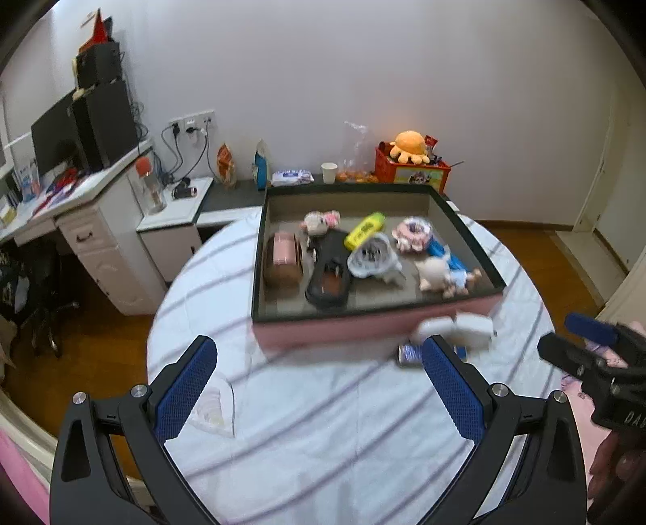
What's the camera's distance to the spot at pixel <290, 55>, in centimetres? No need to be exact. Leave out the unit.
78
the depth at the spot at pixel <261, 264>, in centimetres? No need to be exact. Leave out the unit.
27
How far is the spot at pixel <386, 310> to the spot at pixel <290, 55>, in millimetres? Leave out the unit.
1119
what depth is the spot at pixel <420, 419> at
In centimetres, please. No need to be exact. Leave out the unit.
19
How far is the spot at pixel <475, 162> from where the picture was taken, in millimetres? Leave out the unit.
1212
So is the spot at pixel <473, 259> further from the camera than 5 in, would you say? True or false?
True.
